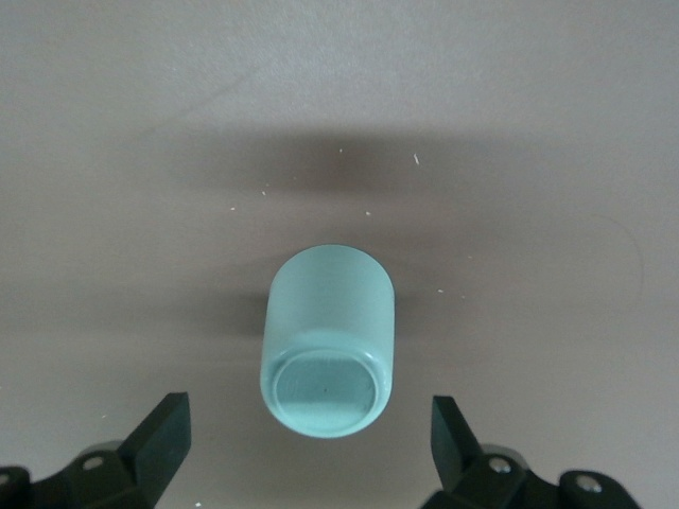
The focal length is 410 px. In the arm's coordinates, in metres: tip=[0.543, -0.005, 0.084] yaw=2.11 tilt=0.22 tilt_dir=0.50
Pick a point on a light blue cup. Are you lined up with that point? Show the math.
Light blue cup: pixel (329, 331)
Spot straight below the gripper: (316, 392)
Error right in the image: about 0.006 m
Error up in the image: about 0.027 m
Image right, in the arm's axes = (cos(yaw), sin(yaw)) = (cos(2.11), sin(2.11)) = (-0.513, 0.858)
Image up, in the arm's axes = (-sin(yaw), cos(yaw)) = (-0.858, -0.513)
Move = error right * image right + error up * image up = 0.006 * (-0.513, 0.858) + 0.027 * (-0.858, -0.513) = (-0.026, -0.009) m
New position = tip + move = (0.543, -0.005) + (-0.026, -0.009) = (0.517, -0.014) m
Distance to move = sqrt((-0.026)^2 + (-0.009)^2) = 0.028 m
Lined up (within 0.02 m)? 0.028 >= 0.02, so no
